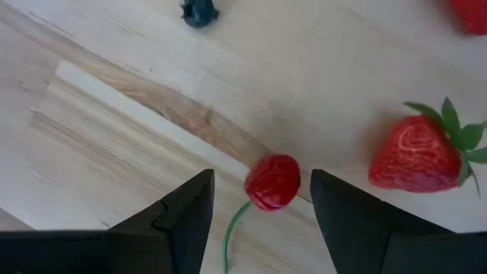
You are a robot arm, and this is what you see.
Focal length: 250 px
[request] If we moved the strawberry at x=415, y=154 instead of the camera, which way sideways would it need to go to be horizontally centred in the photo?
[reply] left
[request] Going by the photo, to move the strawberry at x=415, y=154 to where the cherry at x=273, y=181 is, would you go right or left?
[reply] left
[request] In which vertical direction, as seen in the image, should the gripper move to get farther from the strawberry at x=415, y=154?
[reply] down
